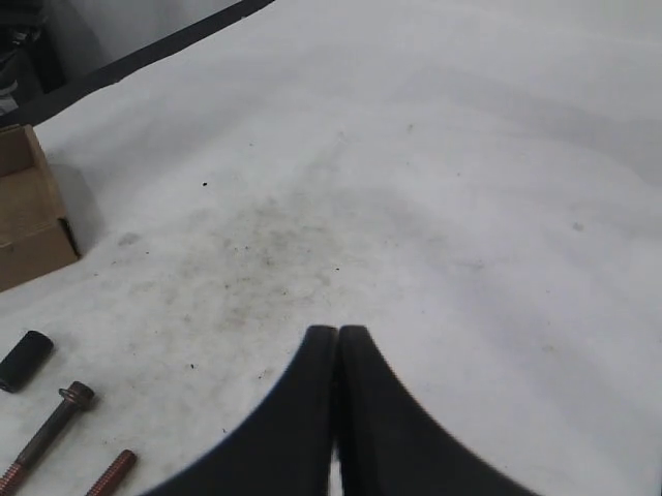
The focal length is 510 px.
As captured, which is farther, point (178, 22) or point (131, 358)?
point (178, 22)

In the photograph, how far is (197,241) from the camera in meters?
0.395

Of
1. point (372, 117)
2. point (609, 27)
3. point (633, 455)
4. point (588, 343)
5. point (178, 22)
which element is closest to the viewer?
point (633, 455)

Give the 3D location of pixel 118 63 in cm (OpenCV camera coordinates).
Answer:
(-26.5, -20.2, 64.0)

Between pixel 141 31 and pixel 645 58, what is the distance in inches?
39.00

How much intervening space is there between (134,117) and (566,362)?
0.461 m

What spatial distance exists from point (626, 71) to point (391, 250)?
1.275ft

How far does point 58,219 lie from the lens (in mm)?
360

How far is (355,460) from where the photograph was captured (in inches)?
2.97

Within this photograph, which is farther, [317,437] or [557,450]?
[557,450]

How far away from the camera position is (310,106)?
1.780 feet

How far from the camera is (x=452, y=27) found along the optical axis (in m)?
0.685

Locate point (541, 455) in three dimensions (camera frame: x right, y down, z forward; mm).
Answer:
(108, 118, 266)

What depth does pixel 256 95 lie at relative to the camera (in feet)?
1.858

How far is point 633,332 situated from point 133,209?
37.6 centimetres

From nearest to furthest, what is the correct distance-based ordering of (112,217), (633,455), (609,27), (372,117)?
(633,455)
(112,217)
(372,117)
(609,27)

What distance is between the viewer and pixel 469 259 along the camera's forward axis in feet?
1.214

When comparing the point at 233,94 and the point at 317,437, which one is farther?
the point at 233,94

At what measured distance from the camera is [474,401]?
289mm

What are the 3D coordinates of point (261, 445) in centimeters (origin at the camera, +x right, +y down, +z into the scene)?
(-1.0, 3.0, 7.0)

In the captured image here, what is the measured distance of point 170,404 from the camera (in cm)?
29.4

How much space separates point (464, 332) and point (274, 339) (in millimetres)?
121

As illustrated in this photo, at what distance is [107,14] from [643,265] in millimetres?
1212
